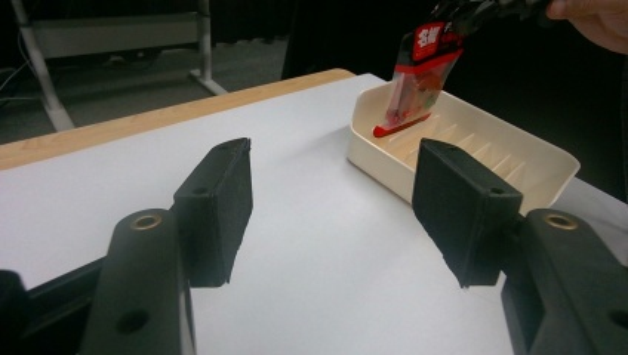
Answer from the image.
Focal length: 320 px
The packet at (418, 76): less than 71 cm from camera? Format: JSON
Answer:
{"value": true}
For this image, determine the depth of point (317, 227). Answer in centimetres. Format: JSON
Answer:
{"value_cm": 34}
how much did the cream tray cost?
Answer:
Can't tell from the photo
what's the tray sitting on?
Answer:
It's on a white tabletop with a light wood edge.
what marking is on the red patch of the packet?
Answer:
White lettering or logo
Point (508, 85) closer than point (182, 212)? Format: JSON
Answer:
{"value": false}
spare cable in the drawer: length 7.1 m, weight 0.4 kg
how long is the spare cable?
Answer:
The spare cable is 7.1 m long.
